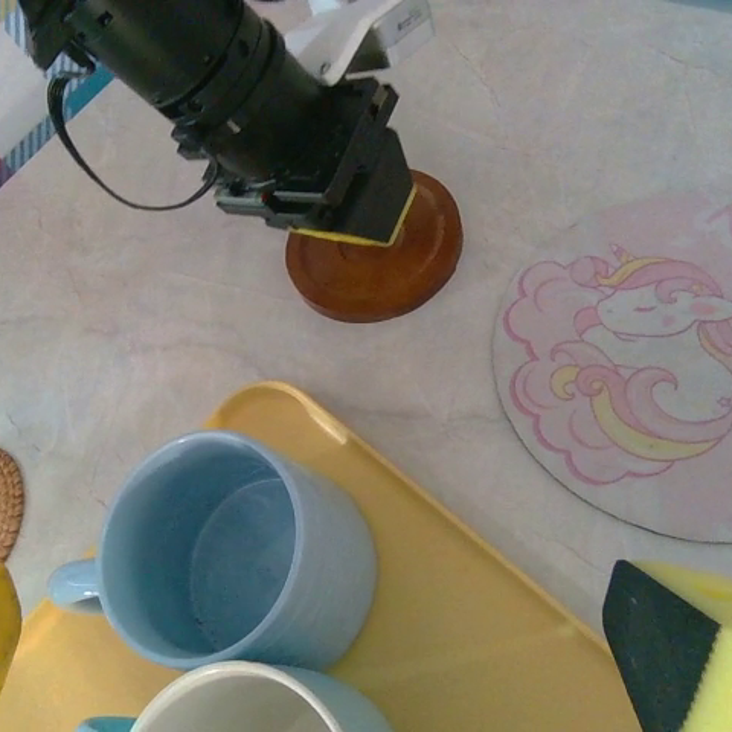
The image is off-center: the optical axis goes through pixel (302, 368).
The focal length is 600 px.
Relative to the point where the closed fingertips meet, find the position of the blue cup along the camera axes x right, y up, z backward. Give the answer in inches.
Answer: (-1.6, -2.5, -8.5)
